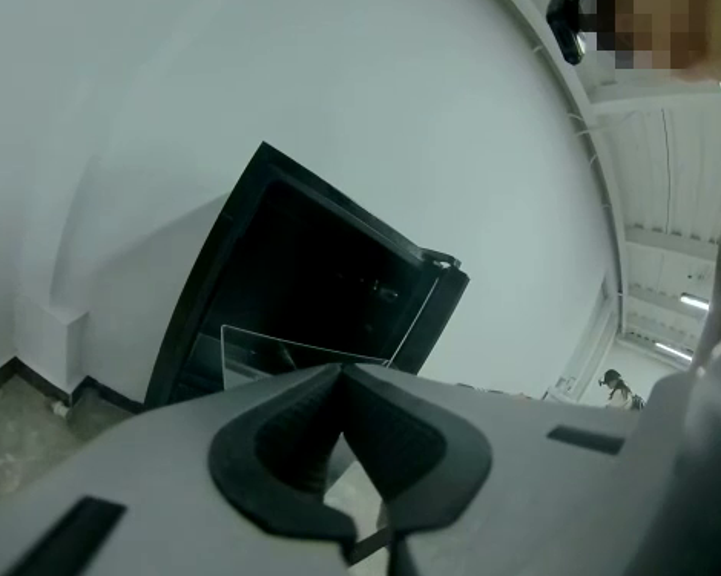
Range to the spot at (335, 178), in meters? About 0.673 m.
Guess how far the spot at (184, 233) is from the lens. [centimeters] Depth: 55.1 cm.
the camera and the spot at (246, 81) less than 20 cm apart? No
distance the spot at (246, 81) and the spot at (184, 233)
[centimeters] That's roughly 49.4 cm.
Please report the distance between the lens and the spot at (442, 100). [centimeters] It's roughly 72.6 cm from the lens.
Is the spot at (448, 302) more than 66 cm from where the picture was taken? No
